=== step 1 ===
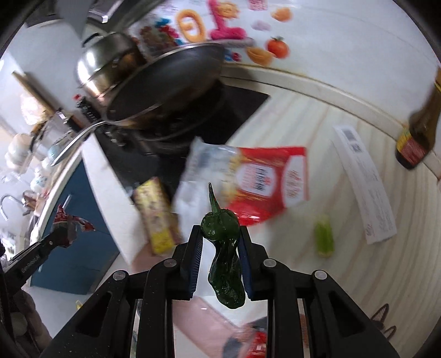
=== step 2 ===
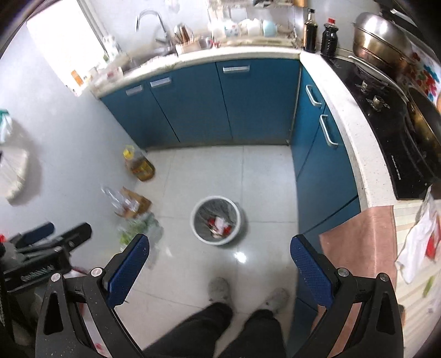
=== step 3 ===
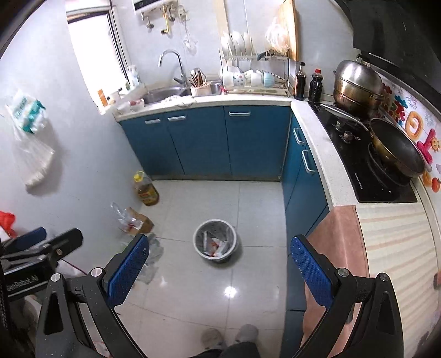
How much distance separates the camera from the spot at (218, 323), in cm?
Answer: 79.9 centimetres
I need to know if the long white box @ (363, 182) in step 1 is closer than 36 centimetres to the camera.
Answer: yes
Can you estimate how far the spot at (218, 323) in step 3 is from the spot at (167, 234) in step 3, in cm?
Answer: 77.2 centimetres
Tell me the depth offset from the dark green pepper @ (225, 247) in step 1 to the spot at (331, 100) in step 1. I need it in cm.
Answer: 17.8 centimetres
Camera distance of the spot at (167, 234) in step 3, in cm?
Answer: 125.7 centimetres
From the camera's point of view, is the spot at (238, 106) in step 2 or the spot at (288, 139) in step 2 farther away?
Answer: the spot at (288, 139) in step 2
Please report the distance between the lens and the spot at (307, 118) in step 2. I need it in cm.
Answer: 66.0 centimetres
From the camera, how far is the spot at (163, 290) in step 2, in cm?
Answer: 93.4 centimetres
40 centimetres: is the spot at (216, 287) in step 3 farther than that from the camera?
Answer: yes
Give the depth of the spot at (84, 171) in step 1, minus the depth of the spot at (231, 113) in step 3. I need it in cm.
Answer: -26.5 centimetres
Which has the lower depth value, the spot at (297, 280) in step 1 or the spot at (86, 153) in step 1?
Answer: the spot at (297, 280) in step 1
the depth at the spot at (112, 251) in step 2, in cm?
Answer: 99.3 centimetres
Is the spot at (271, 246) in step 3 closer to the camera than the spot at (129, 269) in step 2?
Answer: no
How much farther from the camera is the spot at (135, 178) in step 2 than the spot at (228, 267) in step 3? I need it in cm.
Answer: 28.6 centimetres
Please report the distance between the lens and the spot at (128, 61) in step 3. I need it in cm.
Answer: 110.5 centimetres
